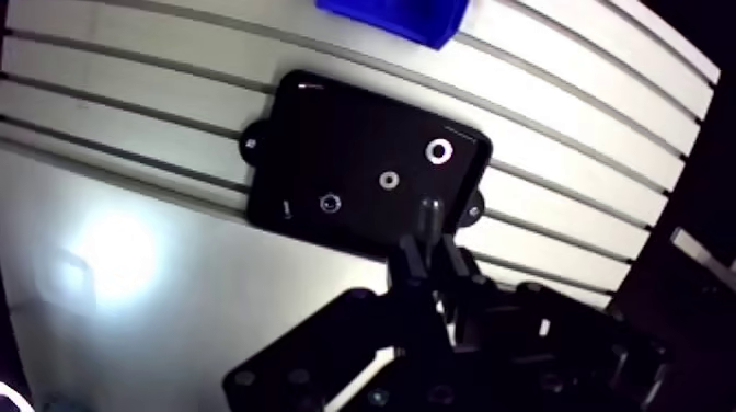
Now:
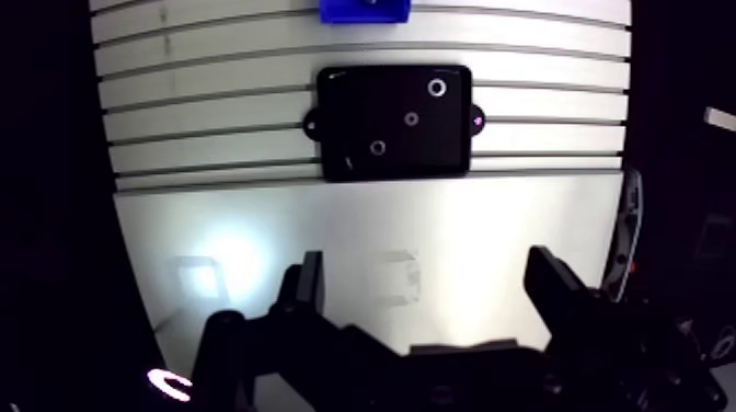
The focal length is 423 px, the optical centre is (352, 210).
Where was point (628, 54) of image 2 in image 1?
[671, 187]
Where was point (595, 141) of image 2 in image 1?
[591, 273]
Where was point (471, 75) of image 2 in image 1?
[490, 150]
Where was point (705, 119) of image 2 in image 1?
[671, 238]
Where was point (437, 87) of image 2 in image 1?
[440, 150]
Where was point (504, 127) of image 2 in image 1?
[500, 227]
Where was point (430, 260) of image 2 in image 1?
hidden
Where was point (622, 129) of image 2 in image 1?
[626, 268]
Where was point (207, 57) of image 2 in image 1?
[148, 1]
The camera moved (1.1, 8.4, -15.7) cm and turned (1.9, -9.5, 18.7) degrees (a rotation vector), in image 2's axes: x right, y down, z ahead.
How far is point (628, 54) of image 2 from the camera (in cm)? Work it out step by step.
In image 1: (671, 187)
Lens distortion: too large to triangulate
Estimated depth ≈ 50.3 cm
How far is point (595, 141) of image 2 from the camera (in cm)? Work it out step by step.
In image 1: (591, 273)
Lens distortion: too large to triangulate
Estimated depth ≈ 55.8 cm
